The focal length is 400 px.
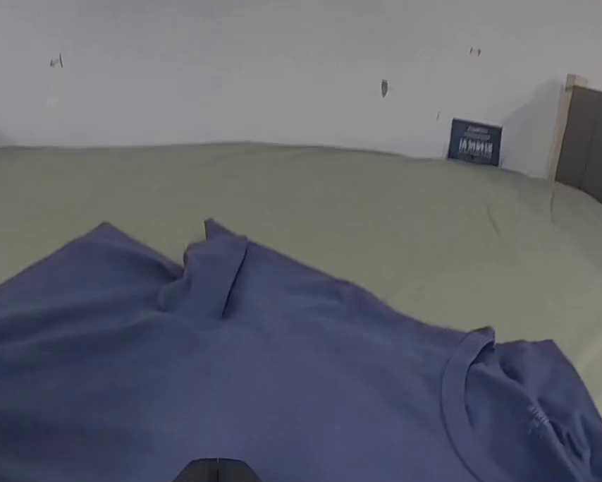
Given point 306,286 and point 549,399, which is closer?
point 549,399

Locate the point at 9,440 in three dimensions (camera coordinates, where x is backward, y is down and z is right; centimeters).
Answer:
(-19.1, 12.9, -18.8)

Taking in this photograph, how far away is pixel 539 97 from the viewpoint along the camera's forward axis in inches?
44.12

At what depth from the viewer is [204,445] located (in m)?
0.227

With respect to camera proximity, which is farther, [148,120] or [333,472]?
[148,120]

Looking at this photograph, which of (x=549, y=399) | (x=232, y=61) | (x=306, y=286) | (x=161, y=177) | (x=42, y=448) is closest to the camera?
(x=42, y=448)

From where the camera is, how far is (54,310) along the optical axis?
0.312 metres

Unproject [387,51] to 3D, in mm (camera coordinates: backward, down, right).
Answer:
(-1068, -539, 261)

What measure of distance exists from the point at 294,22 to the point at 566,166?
88.5cm

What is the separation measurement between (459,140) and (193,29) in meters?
0.838

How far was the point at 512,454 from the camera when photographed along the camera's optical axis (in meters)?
0.234

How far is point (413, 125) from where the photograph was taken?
1159 millimetres

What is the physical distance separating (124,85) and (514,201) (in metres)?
1.067

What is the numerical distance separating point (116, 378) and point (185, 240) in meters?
0.249

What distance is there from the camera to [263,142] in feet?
3.801

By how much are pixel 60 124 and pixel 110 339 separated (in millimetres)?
1093

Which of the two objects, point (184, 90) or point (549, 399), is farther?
point (184, 90)

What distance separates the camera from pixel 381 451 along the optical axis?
0.240m

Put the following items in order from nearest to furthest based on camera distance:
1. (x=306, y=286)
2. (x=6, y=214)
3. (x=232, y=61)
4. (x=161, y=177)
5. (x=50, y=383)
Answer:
(x=50, y=383) → (x=306, y=286) → (x=6, y=214) → (x=161, y=177) → (x=232, y=61)

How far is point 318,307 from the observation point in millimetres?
375

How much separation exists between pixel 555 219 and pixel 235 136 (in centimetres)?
85.8

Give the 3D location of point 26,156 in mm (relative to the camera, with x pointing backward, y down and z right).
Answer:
(-916, -258, -740)

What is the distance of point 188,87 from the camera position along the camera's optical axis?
3.545 ft
